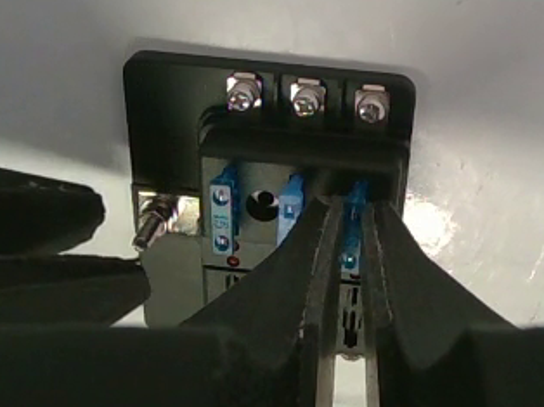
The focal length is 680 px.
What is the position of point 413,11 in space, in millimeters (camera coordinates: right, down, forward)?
(32, -44, 149)

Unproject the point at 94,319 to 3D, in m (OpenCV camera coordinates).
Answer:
(-0.040, 0.026, 0.164)

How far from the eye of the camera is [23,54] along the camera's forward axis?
178mm

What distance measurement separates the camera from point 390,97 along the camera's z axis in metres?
0.158

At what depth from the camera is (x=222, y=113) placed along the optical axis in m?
0.169

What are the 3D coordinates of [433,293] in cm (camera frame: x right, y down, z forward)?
(2.1, 1.2, 9.0)

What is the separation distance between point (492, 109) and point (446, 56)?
1.8cm

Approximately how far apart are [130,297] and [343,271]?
8.2cm

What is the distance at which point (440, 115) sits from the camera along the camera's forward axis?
0.529 feet

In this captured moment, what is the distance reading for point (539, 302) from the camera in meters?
0.185

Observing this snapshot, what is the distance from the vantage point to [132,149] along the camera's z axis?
0.600ft

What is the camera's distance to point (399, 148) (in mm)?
158

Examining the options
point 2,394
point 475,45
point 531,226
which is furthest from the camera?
point 531,226

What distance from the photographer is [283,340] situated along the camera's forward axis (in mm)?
75

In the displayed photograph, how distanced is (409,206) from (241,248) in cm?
4.5

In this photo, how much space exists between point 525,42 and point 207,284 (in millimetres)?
103

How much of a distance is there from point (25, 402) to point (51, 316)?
0.412 ft

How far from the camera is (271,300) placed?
8.9 cm

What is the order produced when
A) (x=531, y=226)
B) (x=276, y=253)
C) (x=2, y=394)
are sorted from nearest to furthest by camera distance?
1. (x=2, y=394)
2. (x=276, y=253)
3. (x=531, y=226)

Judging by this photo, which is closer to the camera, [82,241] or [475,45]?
[475,45]

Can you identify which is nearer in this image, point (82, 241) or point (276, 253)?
point (276, 253)
